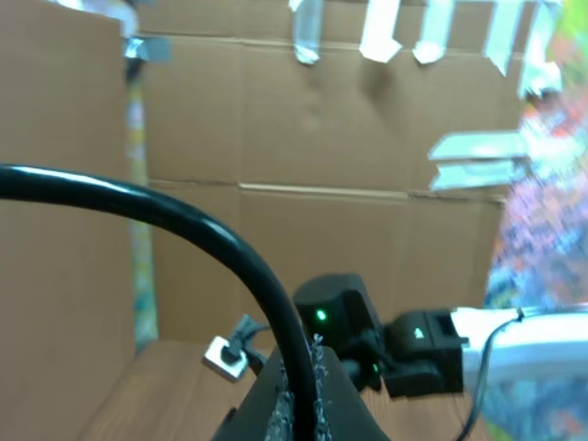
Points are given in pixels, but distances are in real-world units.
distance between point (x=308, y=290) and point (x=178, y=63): 65.8cm
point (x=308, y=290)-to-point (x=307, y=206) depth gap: 52.9cm
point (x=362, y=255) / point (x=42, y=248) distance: 63.8cm
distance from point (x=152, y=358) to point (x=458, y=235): 79.0cm
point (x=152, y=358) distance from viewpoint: 99.3cm
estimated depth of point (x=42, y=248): 62.6cm
